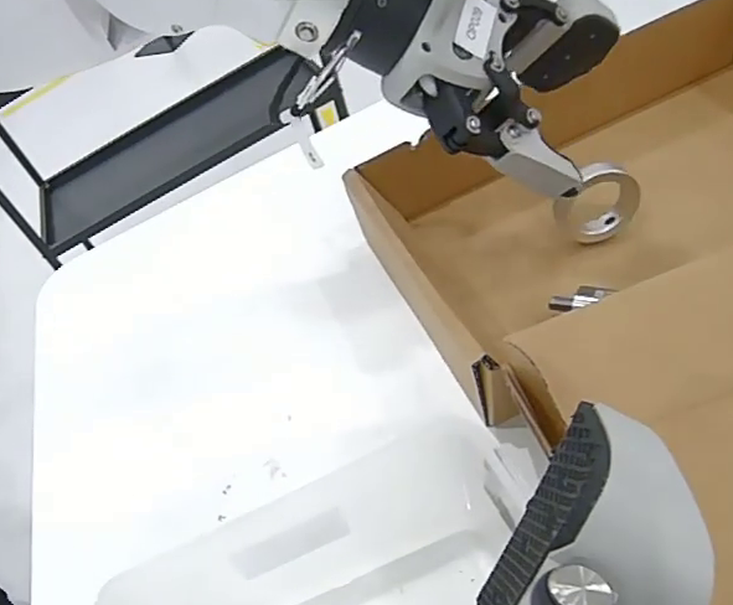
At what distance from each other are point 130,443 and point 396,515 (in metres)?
0.22

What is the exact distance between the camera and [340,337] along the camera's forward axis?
450 mm

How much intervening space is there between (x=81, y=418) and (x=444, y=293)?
31.6 cm

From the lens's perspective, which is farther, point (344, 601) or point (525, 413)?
point (344, 601)

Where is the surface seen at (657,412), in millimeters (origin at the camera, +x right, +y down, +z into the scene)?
(134, 55, 297)

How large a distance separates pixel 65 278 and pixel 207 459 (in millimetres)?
343

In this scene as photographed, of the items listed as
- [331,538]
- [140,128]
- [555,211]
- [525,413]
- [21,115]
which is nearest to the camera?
[525,413]

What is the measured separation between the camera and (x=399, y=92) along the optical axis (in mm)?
344

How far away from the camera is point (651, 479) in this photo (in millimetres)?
93

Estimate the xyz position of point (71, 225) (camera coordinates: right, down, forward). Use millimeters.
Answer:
(-669, -164, 1266)

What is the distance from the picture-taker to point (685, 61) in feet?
1.74

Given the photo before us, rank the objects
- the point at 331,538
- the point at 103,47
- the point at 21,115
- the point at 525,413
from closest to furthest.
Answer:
the point at 525,413 < the point at 103,47 < the point at 331,538 < the point at 21,115

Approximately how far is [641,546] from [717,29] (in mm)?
541

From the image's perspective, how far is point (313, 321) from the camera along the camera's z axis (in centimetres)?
46.9

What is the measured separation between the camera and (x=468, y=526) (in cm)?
32.8

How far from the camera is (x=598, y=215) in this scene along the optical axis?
0.47m

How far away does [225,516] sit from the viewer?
367 mm

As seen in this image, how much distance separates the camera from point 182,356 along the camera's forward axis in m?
0.48

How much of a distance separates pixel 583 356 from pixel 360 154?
1.179ft

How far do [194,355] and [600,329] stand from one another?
310mm

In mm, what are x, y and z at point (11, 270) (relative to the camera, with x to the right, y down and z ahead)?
(-1323, -110, 2030)

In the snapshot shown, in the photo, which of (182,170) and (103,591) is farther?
(182,170)

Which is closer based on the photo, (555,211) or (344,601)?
(344,601)
